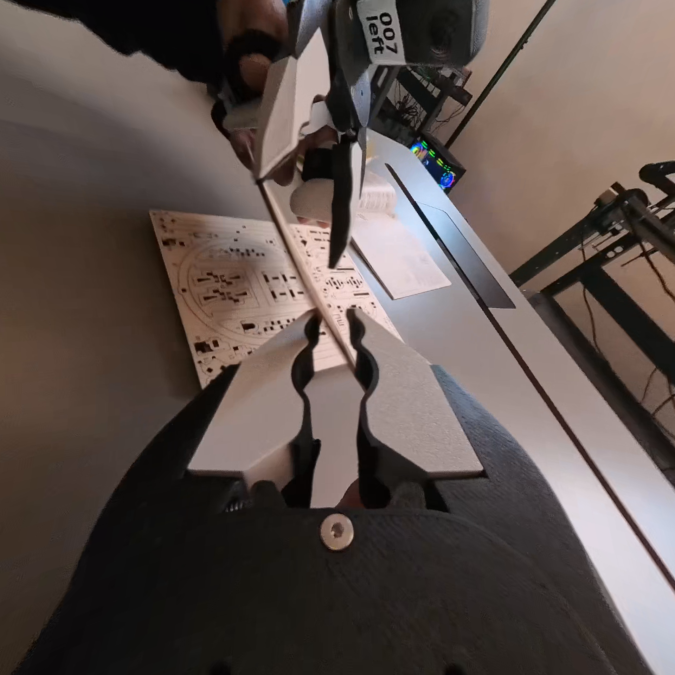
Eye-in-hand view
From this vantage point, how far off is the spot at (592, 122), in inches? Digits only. 78.8
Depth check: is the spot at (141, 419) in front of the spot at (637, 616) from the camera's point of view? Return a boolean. true
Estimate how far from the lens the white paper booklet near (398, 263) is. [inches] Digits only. 14.8
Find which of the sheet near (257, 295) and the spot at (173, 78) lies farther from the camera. spot at (173, 78)
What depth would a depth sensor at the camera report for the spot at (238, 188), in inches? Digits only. 12.0
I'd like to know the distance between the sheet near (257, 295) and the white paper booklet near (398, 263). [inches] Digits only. 8.6
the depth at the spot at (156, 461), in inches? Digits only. 2.6
